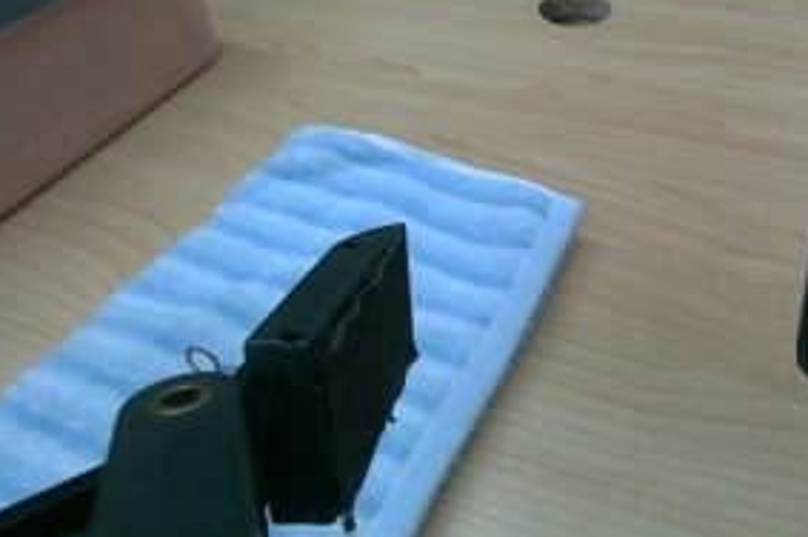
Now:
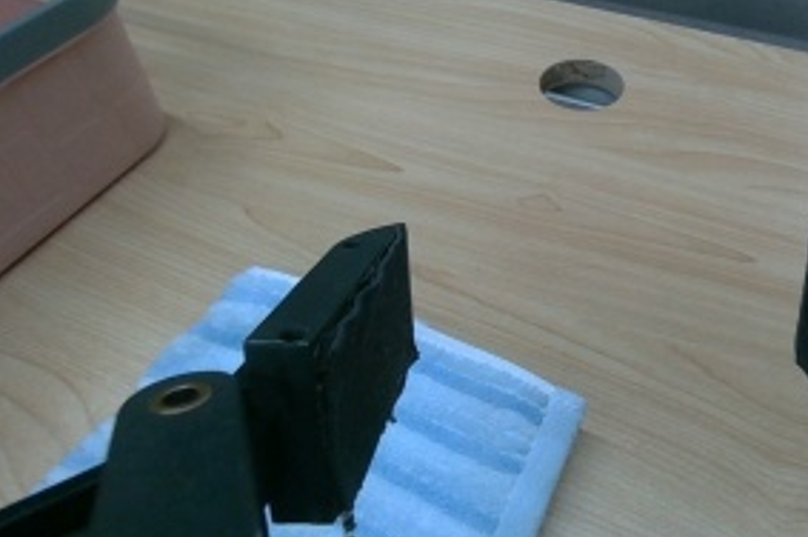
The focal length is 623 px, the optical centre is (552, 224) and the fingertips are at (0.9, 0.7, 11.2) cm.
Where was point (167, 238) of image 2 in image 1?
[225, 124]
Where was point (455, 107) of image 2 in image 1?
[466, 28]
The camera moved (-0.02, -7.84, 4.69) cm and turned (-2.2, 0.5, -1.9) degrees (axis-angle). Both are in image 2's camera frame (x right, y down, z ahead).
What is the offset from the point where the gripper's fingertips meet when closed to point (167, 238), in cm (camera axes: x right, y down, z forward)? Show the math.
Match in image 1: (225, 124)
Lens distortion: small
Without the rotation = (225, 124) rotated by (2.2, -0.5, 1.9) degrees = (220, 88)
Disparity in y = 88 − 238 = -150 px
Pixels from centre = 88 − 224 = -136 px
Depth = (focal length × move down − pixels from centre × move ahead) / disparity = (623 × (-7.84) − (-136) × 4.69) / (-150) = (-4884.32 − (-637.84)) / (-150) = -4246.48 / (-150) = 28.3 cm
Right of the camera ≈ -17.7 cm
Down from the camera ≈ 0.6 cm
From the fingertips = (right, down, depth) − fingertips = (-17.7, 0.6, 28.3) − (0.9, 0.7, 11.2) = (-18.6, -0.1, 17.1) cm
Is that point where the fingertips would close? no
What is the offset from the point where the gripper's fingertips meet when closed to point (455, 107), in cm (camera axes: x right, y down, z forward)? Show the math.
Match in image 1: (466, 28)
Lens distortion: small
Without the rotation = (466, 28) rotated by (2.2, -0.5, 1.9) degrees = (466, -2)
Disparity in y = -2 − 107 = -109 px
Pixels from centre = -2 − 224 = -226 px
Depth = (focal length × move down − pixels from centre × move ahead) / disparity = (623 × (-7.84) − (-226) × 4.69) / (-109) = (-4884.32 − (-1059.94)) / (-109) = -3824.38 / (-109) = 35.1 cm
Right of the camera = (x − centre x) × depth / focal length = (455 − 552) × 35.1 / 623 = -5.5 cm
Down from the camera = (y − centre y) × depth / focal length = (107 − 224) × 35.1 / 623 = -6.6 cm
From the fingertips = (right, down, depth) − fingertips = (-5.5, -6.6, 35.1) − (0.9, 0.7, 11.2) = (-6.4, -7.3, 23.9) cm
Is that point where the fingertips would close? no
